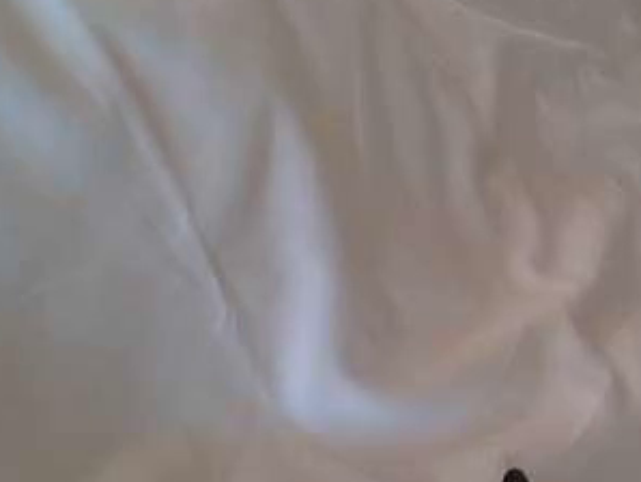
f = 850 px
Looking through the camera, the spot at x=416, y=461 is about 9.8 inches away.
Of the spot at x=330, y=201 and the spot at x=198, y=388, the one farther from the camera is the spot at x=330, y=201.
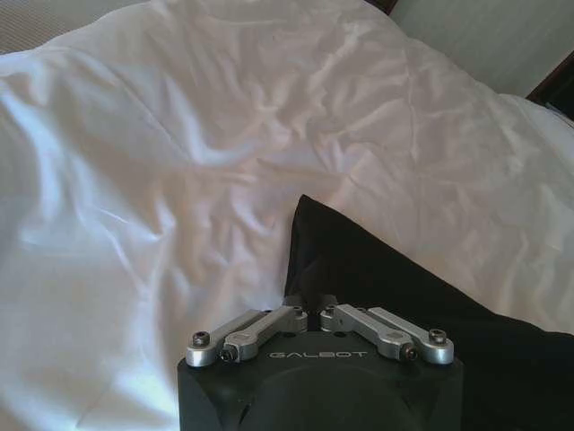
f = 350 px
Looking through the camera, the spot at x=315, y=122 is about 19.5 inches away.
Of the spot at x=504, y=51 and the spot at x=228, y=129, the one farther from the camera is the spot at x=504, y=51.
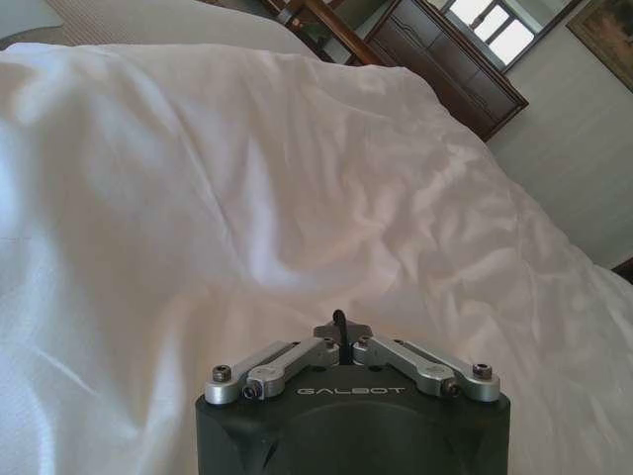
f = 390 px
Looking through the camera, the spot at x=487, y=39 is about 115.8 inches away.
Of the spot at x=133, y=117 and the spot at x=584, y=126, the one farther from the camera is the spot at x=584, y=126.
